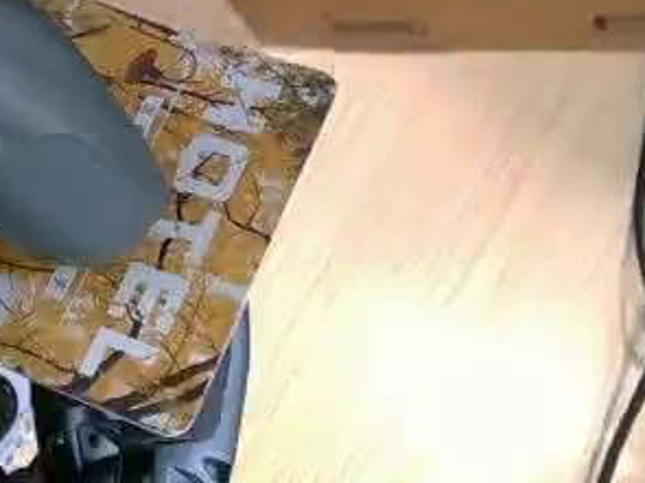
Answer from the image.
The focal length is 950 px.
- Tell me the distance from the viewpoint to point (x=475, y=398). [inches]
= 15.7
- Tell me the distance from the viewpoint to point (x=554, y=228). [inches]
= 16.6
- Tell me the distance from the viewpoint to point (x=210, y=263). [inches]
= 5.2
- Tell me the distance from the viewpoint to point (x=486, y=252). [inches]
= 15.1
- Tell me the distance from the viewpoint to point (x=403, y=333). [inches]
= 13.8
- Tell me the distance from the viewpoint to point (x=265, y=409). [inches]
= 11.8
